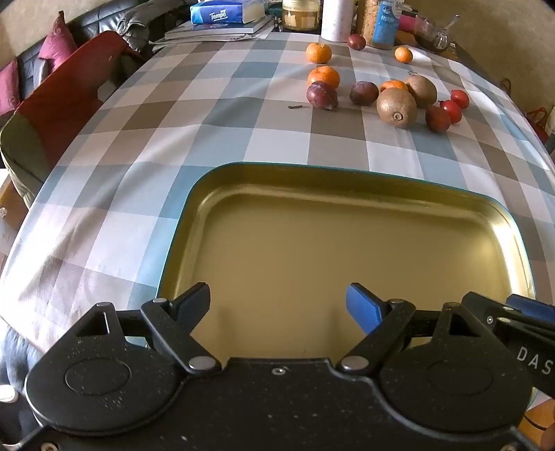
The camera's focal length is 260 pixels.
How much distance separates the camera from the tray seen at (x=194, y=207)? The tray seen at (x=194, y=207) sits about 20 cm away.
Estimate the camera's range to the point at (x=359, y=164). Depth: 25 cm.
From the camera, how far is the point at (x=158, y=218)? Its depth is about 22 cm.
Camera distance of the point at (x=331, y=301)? Roughly 18 cm from the viewpoint.
